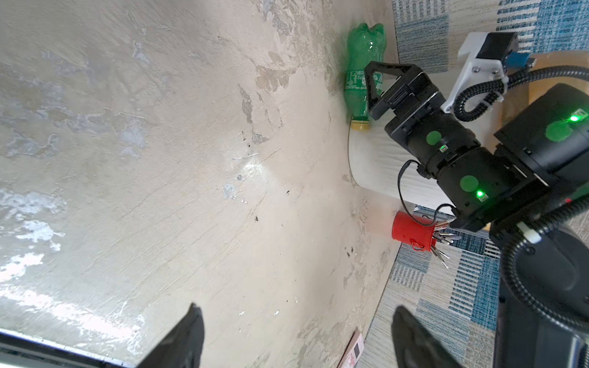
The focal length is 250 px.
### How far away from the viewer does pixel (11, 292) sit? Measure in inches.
Around 6.8 in

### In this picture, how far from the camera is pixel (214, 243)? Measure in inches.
Around 11.5 in

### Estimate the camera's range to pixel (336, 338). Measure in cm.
Around 61.0 cm

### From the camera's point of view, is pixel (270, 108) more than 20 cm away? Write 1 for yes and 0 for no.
1

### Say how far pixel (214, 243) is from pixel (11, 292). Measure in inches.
Around 6.1 in

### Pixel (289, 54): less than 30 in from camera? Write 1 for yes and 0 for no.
1

